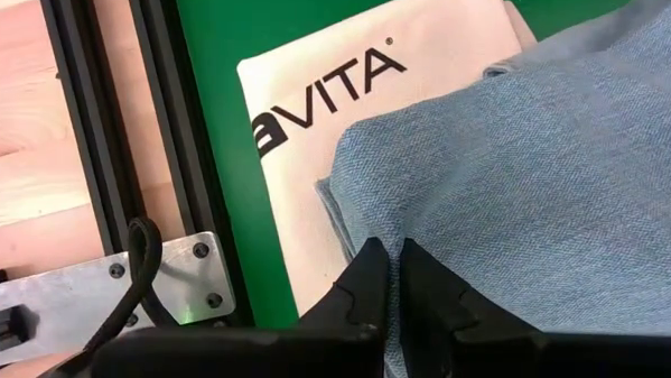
How far is the surface at x=452, y=203 from the surface at x=592, y=160?
(A) 11.2 centimetres
(B) 6.0 centimetres
Answer: B
Need depth of the surface at x=493, y=29 from the camera.
(A) 27.9 centimetres
(B) 19.0 centimetres
Answer: B
What distance is the surface at x=147, y=261 from the camera at?
(A) 97.2 centimetres
(B) 19.7 centimetres
(C) 33.6 centimetres
(D) 57.1 centimetres
Answer: B
Depth-wise, which is further back, the surface at x=254, y=178 or the surface at x=592, y=160?
(A) the surface at x=254, y=178
(B) the surface at x=592, y=160
Answer: A
Kindly provide the distance between the surface at x=655, y=39 and the surface at x=174, y=183.
(A) 25.0 centimetres
(B) 40.6 centimetres
Answer: A
